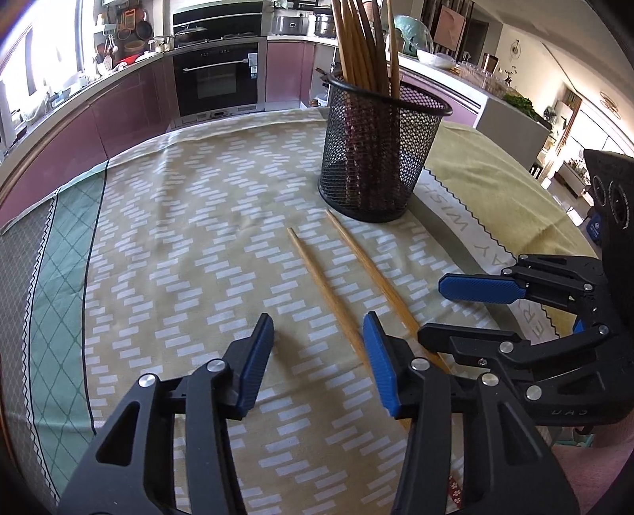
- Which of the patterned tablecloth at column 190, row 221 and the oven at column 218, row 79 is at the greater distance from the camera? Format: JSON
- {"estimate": "oven"}
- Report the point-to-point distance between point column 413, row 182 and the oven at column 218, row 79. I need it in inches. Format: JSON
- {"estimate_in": 88.1}
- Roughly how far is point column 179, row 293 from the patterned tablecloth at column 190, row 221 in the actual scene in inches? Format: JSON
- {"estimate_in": 2.4}
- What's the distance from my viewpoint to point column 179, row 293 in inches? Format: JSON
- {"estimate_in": 5.1}
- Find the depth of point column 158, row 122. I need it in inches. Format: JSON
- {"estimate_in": 53.4}
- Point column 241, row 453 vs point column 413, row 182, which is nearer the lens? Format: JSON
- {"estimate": "point column 241, row 453"}
